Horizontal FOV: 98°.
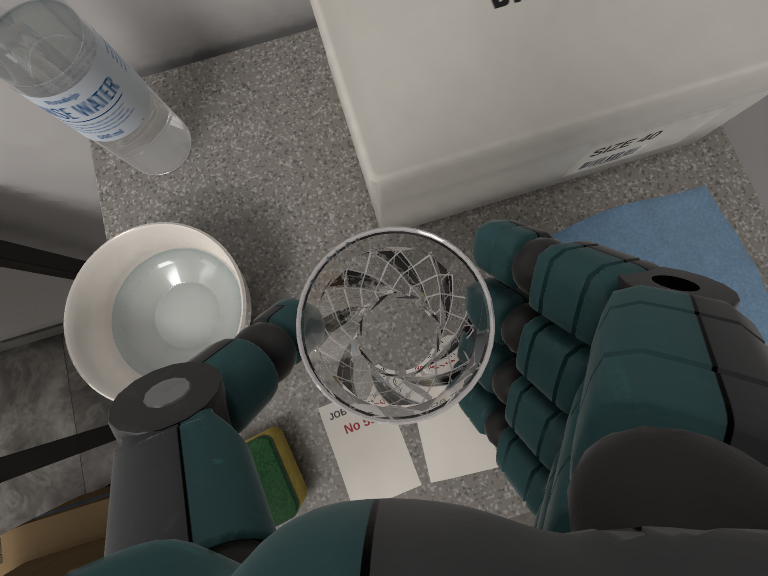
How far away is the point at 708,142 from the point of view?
0.32 m

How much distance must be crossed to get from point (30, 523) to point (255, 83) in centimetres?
122.3

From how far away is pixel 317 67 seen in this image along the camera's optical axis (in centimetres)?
34.3

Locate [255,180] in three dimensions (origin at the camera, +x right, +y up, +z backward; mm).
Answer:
(-125, 105, -326)

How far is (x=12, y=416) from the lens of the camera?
3.565 feet

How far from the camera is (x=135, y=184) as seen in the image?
0.33 m

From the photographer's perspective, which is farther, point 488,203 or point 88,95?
point 488,203

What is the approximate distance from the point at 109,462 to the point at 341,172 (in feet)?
4.22

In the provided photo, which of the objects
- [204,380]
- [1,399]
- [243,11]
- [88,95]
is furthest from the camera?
[1,399]

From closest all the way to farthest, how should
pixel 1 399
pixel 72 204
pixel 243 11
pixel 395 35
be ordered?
1. pixel 395 35
2. pixel 243 11
3. pixel 72 204
4. pixel 1 399

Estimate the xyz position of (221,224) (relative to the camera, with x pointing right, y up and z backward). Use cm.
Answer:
(-15.5, 6.1, -32.1)

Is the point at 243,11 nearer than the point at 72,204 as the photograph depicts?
Yes

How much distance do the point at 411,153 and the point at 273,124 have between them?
0.668 ft

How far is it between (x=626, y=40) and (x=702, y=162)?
0.630ft

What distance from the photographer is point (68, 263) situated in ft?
1.95

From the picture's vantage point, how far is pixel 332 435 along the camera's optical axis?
28.9 cm

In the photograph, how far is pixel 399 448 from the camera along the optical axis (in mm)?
286

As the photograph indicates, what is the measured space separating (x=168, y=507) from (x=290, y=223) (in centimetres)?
27.2

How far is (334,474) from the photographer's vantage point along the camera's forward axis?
0.28 m

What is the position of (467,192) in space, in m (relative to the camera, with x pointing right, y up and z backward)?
(0.067, 0.076, -0.268)

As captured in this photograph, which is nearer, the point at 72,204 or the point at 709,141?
the point at 709,141

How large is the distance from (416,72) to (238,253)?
21.6cm

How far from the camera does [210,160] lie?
331mm
